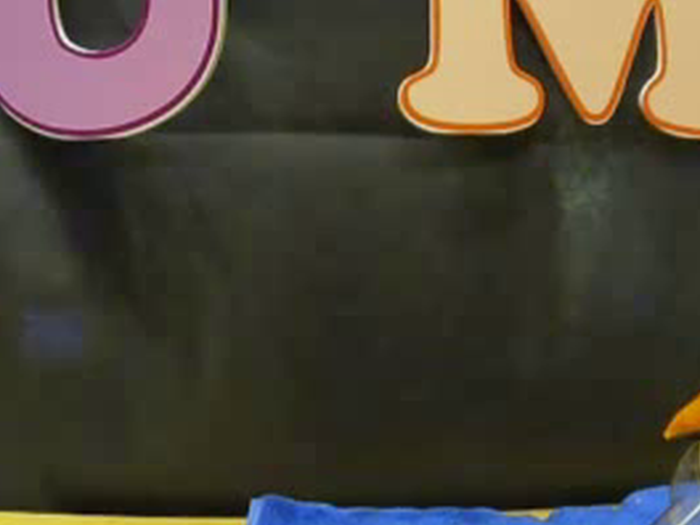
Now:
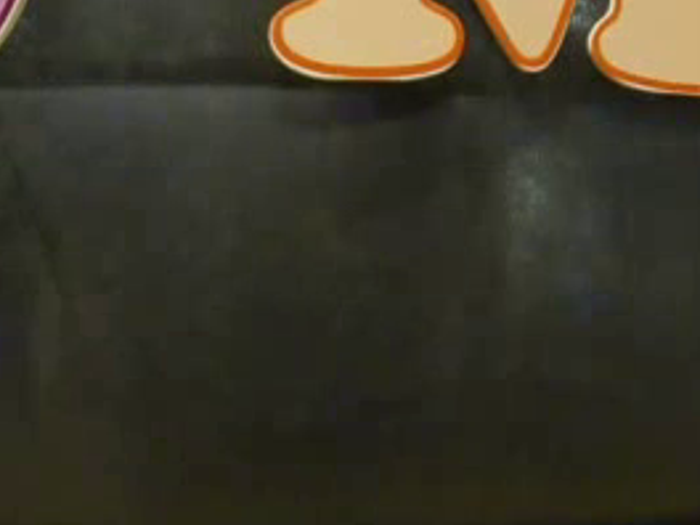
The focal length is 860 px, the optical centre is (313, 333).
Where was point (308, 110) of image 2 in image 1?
[425, 154]
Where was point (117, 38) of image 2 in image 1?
[274, 95]
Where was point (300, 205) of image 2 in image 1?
[419, 230]
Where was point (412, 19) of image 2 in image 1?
[505, 85]
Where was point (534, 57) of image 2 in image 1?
[598, 113]
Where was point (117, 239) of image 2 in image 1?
[275, 255]
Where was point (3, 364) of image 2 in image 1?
[178, 353]
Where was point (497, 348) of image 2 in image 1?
[568, 341]
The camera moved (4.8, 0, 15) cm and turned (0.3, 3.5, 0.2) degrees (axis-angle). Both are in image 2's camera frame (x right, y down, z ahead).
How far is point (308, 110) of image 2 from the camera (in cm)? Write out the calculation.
In image 1: (425, 154)
Lens distortion: too large to triangulate
Depth ≈ 49.5 cm
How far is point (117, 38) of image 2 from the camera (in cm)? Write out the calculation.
In image 1: (274, 95)
Lens distortion: too large to triangulate
Depth ≈ 48.4 cm
